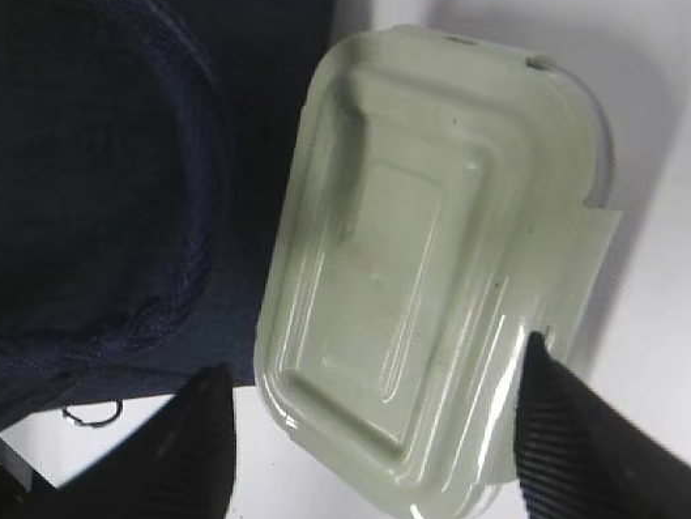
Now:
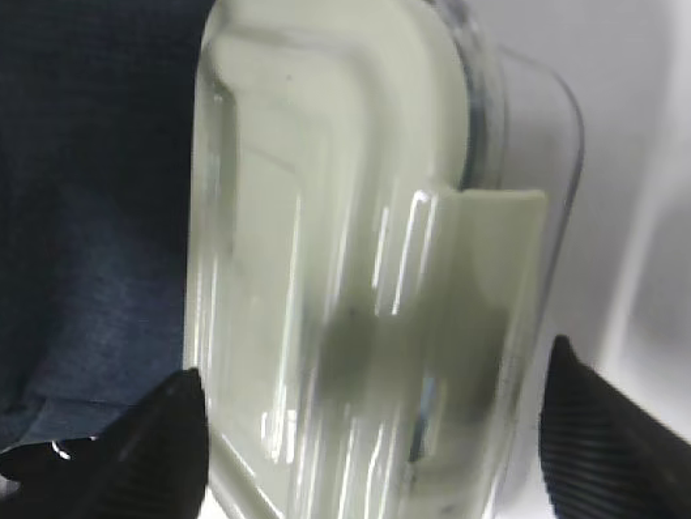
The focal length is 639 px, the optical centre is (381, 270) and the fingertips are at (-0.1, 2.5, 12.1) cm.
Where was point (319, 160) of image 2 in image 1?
[473, 180]
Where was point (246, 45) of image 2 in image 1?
[399, 87]
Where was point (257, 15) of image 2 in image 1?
[413, 68]
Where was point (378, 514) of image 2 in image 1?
[495, 419]
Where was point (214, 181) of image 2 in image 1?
[333, 184]
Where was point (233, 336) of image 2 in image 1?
[339, 305]
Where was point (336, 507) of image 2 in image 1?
[464, 418]
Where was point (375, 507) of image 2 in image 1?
[495, 414]
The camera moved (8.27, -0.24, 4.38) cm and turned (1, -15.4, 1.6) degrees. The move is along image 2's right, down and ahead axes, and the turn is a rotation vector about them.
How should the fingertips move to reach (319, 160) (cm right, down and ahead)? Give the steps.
Match in image 1: (473, 180)
Lens distortion: small
Without the rotation = (473, 180) rotated by (-1, 15.4, -1.6) degrees = (657, 179)
Shift in x = 657 − 319 = 338 px
Pixels from centre = 657 − 381 = 276 px
Depth = (focal length × move right − pixels from centre × move ahead) ÷ shift = (639 × 8.27 − 276 × 4.38) ÷ 338 = (5284.53 − 1208.88) ÷ 338 = 4075.65 ÷ 338 = 12.1 cm
Right of the camera = (x − centre x) × depth ÷ focal length = (319 − 381) × 12.1 ÷ 639 = -1.2 cm
Down from the camera = (y − centre y) × depth ÷ focal length = (160 − 270) × 12.1 ÷ 639 = -2.1 cm
From the fingertips = (right, down, depth) − fingertips = (-1.2, -2.1, 12.1) − (-0.1, 2.5, 12.1) = (-1.1, -4.6, 0.0) cm
Would the fingertips close on that exact spot? no
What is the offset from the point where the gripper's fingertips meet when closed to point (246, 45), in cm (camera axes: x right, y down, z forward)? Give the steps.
Match in image 1: (399, 87)
Lens distortion: small
Without the rotation = (399, 87) rotated by (-1, 15.4, -1.6) degrees = (571, 88)
Shift in x = 571 − 246 = 325 px
Pixels from centre = 571 − 381 = 190 px
Depth = (focal length × move right − pixels from centre × move ahead) ÷ shift = (639 × 8.27 − 190 × 4.38) ÷ 325 = (5284.53 − 832.2) ÷ 325 = 4452.33 ÷ 325 = 13.7 cm
Right of the camera = (x − centre x) × depth ÷ focal length = (246 − 381) × 13.7 ÷ 639 = -2.9 cm
Down from the camera = (y − centre y) × depth ÷ focal length = (45 − 270) × 13.7 ÷ 639 = -4.8 cm
From the fingertips = (right, down, depth) − fingertips = (-2.9, -4.8, 13.7) − (-0.1, 2.5, 12.1) = (-2.8, -7.3, 1.6) cm
Would the fingertips close on that exact spot? no
